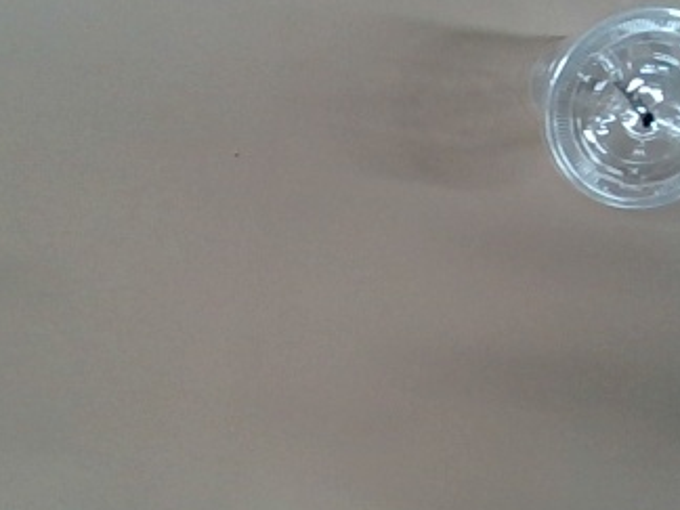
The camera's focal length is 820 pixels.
Q1. I want to know how far the surface at [662, 395] is from the camera. I need it in mm. Digits only.
A1. 596

Q2. In this picture, how far from the camera is the surface at [5, 391] in mm? Digits only.
A2. 607

Q3. What is the distance between the camera and the surface at [548, 288] in mm? Digits only.
A3. 574

Q4. depth of the surface at [99, 311]
I need it in mm. Digits only.
A4. 587

Q5. Estimate the distance that separates the surface at [5, 391] and the surface at [662, 395]. I need it in mm. Digits only.
A5. 489

Q6. How far is the surface at [601, 99] from where the picture was taken in mm? Digits only.
A6. 396

Q7. camera to the surface at [494, 242] distance pls
I need it in mm. Digits only.
A7. 565

